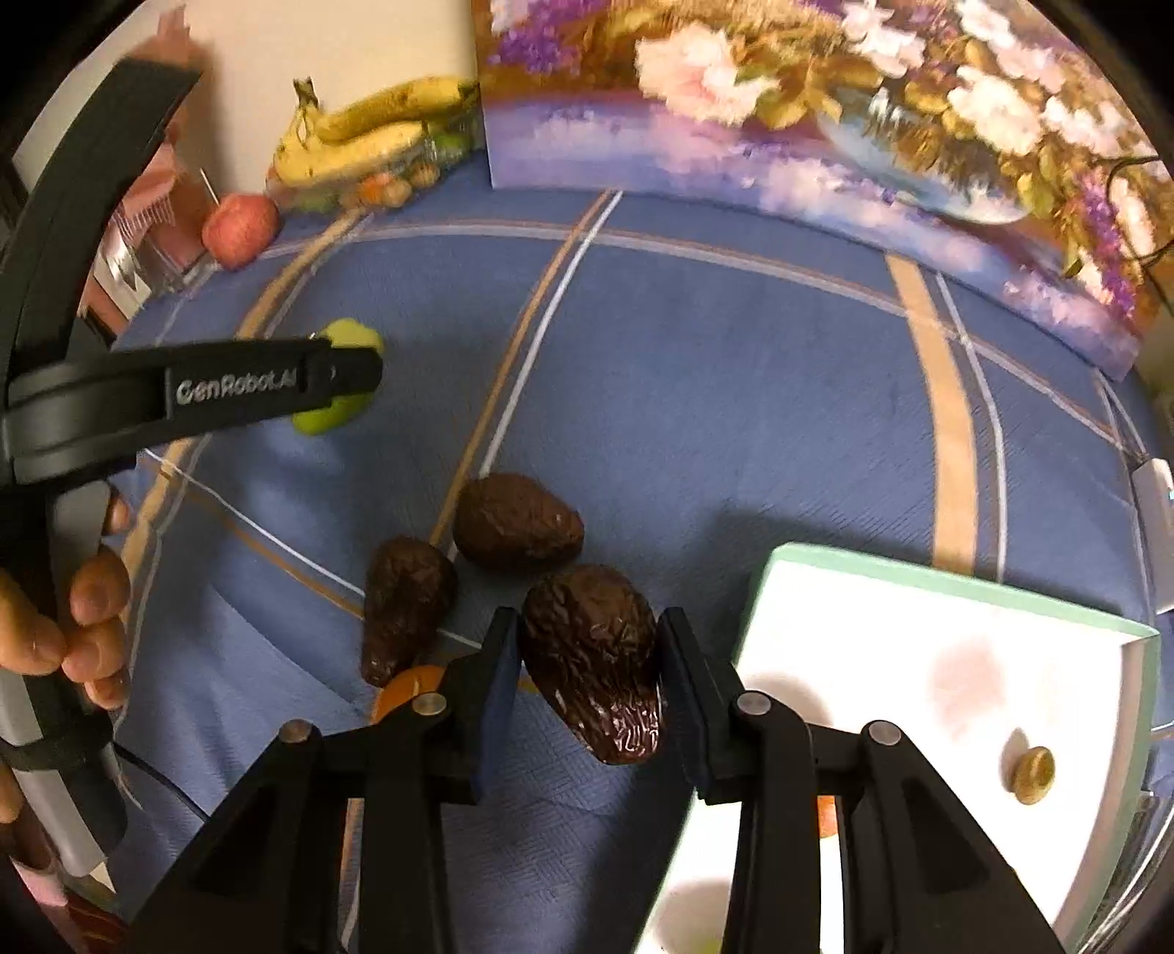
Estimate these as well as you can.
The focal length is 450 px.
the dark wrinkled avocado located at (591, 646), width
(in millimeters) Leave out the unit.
33

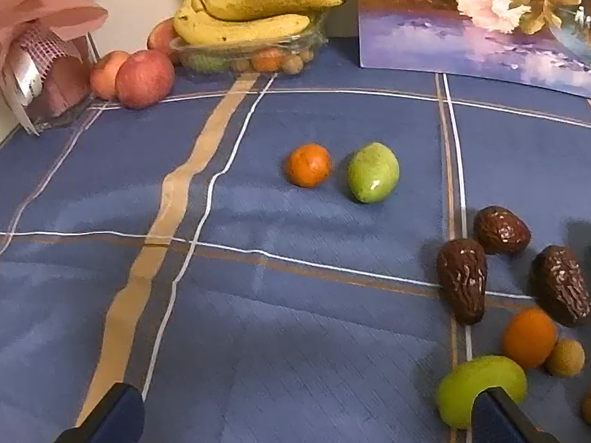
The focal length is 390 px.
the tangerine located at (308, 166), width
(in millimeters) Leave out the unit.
37

